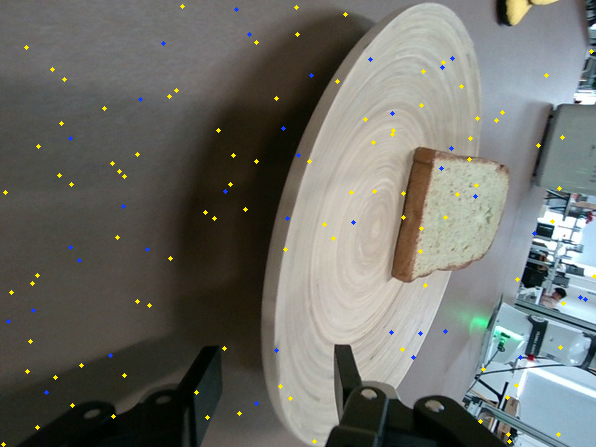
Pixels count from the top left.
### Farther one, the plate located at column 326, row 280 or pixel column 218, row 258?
the plate located at column 326, row 280

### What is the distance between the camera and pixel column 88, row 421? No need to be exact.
approx. 4 inches

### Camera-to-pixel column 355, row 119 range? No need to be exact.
approx. 8 inches

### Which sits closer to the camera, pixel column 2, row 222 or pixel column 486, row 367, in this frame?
pixel column 2, row 222

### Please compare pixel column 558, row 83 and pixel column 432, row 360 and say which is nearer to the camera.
pixel column 432, row 360

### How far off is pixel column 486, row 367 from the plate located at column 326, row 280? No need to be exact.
approx. 47 inches

